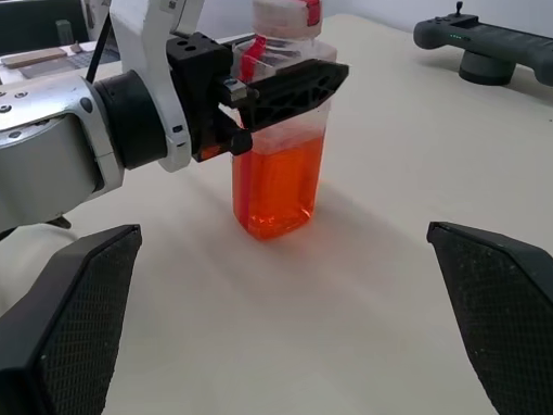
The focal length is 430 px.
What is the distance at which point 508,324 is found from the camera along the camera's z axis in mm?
78

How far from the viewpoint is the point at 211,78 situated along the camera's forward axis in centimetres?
21.3

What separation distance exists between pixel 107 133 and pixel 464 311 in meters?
0.169

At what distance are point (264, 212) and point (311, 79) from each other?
10.1cm

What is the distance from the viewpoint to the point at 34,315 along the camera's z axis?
0.200ft

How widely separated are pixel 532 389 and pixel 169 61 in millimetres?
191

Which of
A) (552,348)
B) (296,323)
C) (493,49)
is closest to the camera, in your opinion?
(552,348)

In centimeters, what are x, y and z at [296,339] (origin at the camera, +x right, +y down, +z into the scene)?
(1.1, 7.5, 24.6)

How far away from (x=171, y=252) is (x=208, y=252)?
0.026m

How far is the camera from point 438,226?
0.341 ft

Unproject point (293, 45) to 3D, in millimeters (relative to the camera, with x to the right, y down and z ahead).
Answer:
(9, -87, 227)

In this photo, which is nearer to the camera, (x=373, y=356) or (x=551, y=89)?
(x=373, y=356)

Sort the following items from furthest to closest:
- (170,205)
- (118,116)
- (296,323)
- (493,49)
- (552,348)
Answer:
(493,49), (170,205), (296,323), (118,116), (552,348)

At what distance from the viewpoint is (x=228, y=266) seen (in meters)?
0.290

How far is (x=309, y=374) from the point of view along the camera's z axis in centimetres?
22.9

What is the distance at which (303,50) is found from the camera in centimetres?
23.0

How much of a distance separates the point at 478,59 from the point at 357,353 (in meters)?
0.462

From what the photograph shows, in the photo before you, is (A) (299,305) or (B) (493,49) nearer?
(A) (299,305)

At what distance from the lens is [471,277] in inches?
3.52

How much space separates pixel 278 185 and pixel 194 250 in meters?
0.076

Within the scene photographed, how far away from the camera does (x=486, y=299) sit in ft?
0.275

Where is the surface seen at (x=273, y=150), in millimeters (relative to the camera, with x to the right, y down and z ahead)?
(-2, -35, 263)

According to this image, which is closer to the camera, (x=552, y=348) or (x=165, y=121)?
(x=552, y=348)
